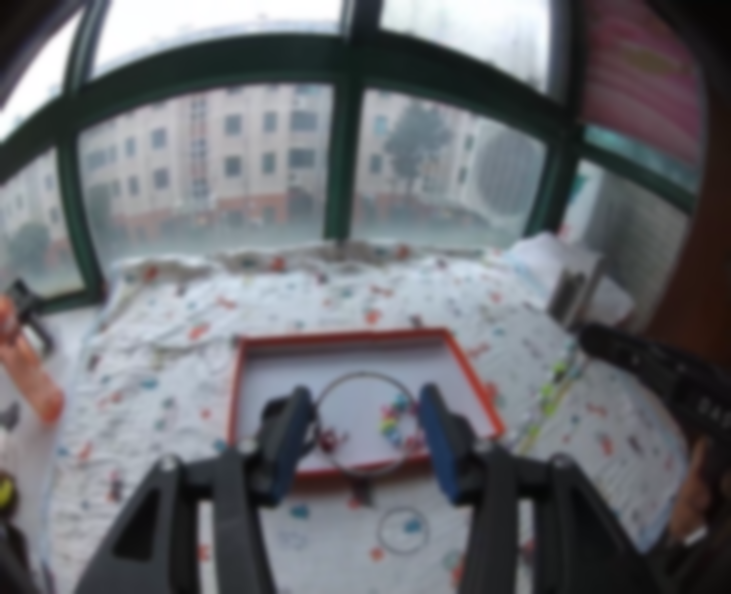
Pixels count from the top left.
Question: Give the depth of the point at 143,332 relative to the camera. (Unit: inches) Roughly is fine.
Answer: 14

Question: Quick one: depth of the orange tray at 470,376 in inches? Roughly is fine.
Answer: 14

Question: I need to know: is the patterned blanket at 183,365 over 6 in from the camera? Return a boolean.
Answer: True

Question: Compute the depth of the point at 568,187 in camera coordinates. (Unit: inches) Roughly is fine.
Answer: 24

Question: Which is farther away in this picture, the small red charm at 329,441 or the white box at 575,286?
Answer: white box

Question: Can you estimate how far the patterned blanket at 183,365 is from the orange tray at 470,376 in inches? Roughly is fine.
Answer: 16

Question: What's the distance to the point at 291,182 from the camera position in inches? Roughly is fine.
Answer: 20

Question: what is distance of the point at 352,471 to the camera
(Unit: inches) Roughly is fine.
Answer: 10

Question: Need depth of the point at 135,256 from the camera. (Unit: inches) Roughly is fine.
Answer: 18

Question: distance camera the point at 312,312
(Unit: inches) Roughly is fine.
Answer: 18

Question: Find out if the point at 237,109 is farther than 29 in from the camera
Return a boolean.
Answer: False

